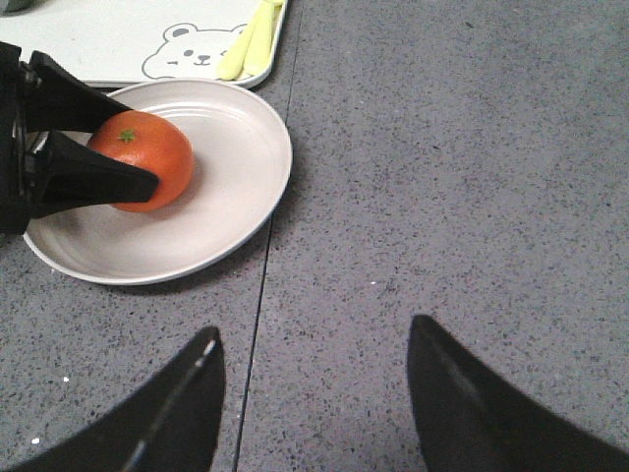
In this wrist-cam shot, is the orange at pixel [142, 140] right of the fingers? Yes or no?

No.

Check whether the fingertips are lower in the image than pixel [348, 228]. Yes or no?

Yes.

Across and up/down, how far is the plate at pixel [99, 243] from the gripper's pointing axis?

Left 15.1 centimeters, down 6.1 centimeters.

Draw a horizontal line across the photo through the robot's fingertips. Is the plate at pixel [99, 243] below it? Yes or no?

No.

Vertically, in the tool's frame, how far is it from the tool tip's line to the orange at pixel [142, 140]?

Up 1.1 centimeters.

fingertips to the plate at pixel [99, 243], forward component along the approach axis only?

Approximately 22.0 centimeters.

